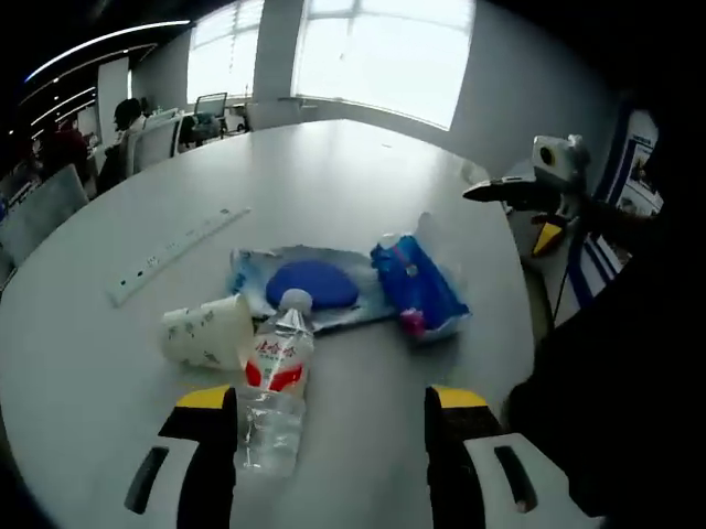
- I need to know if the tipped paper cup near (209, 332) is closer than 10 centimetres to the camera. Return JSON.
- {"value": false}
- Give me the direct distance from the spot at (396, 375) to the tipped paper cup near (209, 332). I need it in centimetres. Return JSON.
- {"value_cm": 18.8}
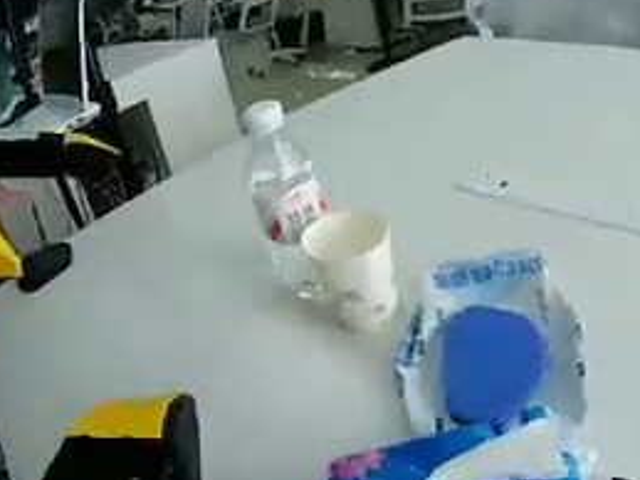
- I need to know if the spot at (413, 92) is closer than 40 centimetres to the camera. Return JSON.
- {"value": false}
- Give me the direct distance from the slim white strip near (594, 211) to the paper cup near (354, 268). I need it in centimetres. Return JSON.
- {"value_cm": 26.6}
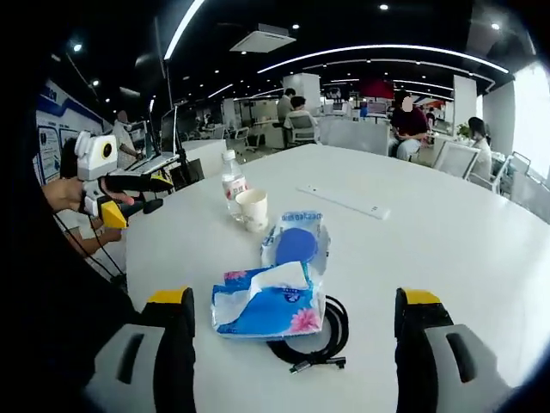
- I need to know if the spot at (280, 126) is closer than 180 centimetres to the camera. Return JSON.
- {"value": false}
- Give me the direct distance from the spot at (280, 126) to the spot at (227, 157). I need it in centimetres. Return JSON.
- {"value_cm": 337.8}
